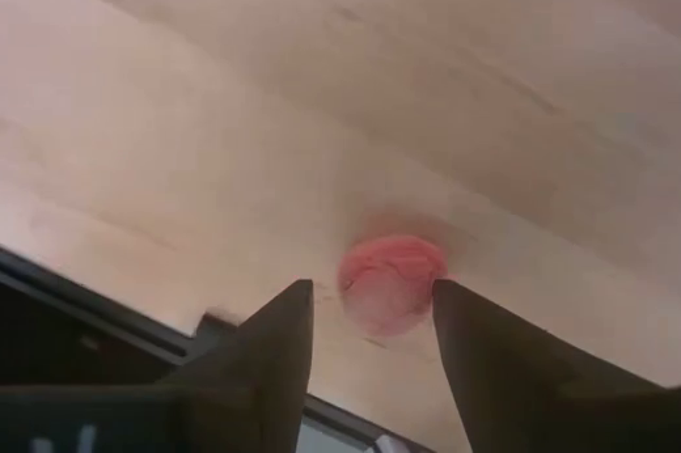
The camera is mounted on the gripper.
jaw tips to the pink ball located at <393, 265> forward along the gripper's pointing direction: 0.010 m.
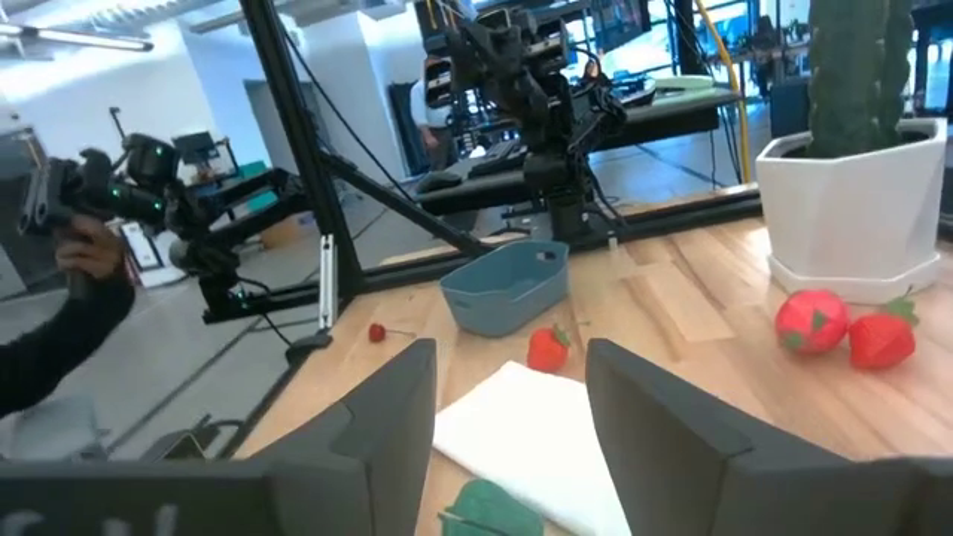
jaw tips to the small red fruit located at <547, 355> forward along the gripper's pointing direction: 0.292 m.
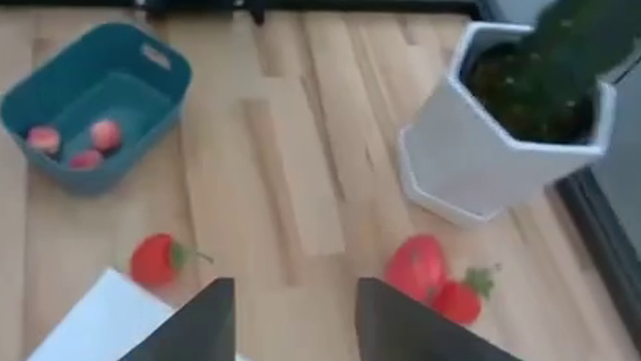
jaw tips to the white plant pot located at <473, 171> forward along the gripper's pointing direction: 0.310 m.
